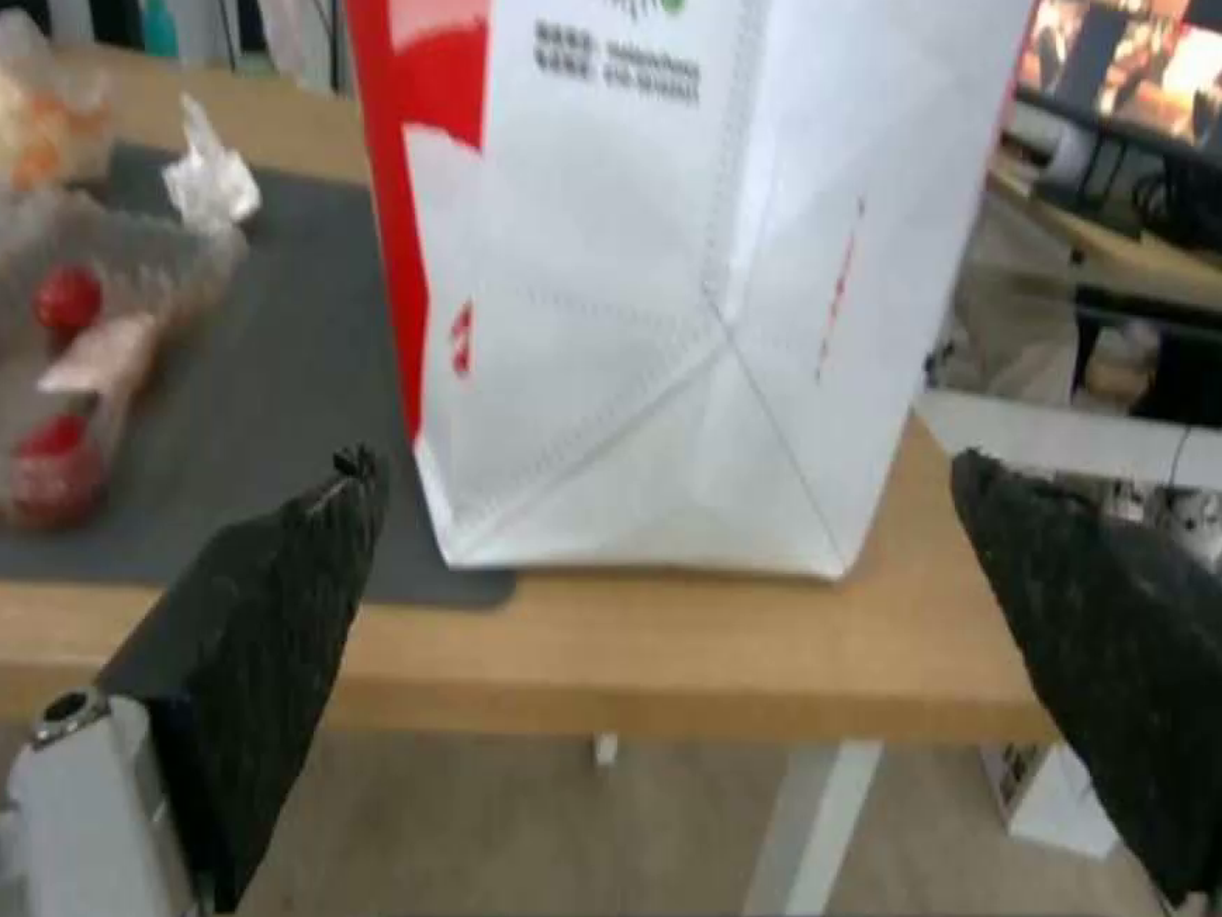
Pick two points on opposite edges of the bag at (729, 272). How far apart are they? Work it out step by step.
Real size ≈ 25.0 cm
Edge pixels: (387, 272), (955, 272)
Size in pixels = 955 - 387 = 568 px
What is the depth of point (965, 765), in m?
1.396
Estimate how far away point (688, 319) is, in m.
0.278
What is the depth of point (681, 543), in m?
0.331
